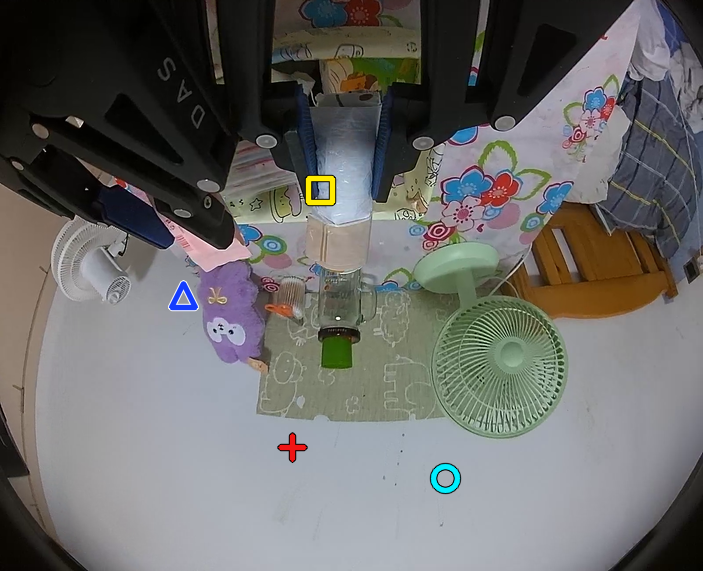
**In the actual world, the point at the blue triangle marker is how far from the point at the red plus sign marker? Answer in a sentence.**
The vector from the point at the blue triangle marker to the point at the red plus sign marker has a length of 47.1 cm.

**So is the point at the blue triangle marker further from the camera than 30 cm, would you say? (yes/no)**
yes

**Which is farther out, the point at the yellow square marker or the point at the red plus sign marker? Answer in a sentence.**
From the camera's viewpoint, the farther of the point at the yellow square marker and the point at the red plus sign marker is the point at the red plus sign marker.

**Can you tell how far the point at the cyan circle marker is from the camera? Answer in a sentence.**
The depth at the point at the cyan circle marker is 38.0 cm.

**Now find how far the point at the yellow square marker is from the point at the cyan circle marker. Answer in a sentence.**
The distance separating the point at the cyan circle marker and the point at the yellow square marker is roughly 56.2 cm.

